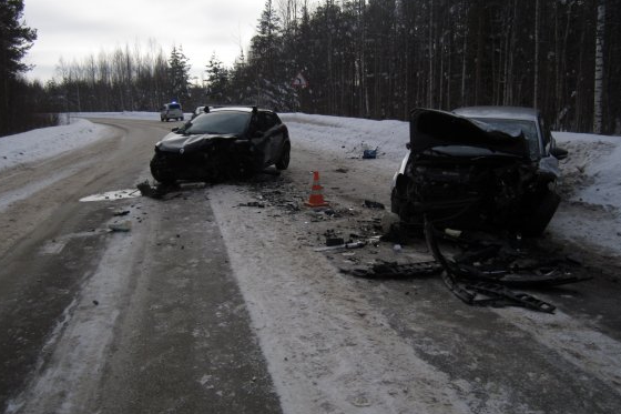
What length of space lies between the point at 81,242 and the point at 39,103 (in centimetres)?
5076

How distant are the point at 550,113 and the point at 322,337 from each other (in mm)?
38103

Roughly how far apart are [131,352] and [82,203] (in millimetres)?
5957

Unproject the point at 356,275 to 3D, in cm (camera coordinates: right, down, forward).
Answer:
(48, 71, 476)

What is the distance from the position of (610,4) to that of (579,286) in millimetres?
21723

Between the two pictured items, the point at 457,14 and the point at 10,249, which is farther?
the point at 457,14

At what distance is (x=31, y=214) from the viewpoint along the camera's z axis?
7553mm

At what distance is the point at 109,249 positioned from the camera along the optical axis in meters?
5.66

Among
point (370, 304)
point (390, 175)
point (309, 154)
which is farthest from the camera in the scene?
point (309, 154)

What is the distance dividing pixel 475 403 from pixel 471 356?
56 centimetres

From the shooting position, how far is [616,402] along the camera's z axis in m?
2.67

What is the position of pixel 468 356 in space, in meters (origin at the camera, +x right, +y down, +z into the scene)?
(1.09, 1.03, 3.18)

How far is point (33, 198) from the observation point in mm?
8921

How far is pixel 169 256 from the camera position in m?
5.38

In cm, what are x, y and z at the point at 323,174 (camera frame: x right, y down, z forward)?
(32, -80, 1151)

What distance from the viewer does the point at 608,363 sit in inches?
122

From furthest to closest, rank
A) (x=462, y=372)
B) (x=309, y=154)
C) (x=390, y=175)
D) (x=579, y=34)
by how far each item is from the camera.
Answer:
1. (x=579, y=34)
2. (x=309, y=154)
3. (x=390, y=175)
4. (x=462, y=372)

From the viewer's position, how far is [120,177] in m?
11.3

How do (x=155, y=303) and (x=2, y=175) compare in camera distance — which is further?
(x=2, y=175)

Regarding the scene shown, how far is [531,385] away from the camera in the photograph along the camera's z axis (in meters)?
2.83

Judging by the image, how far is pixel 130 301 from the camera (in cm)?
412

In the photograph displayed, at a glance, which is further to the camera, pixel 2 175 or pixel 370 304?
pixel 2 175

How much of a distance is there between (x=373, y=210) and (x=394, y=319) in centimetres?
403
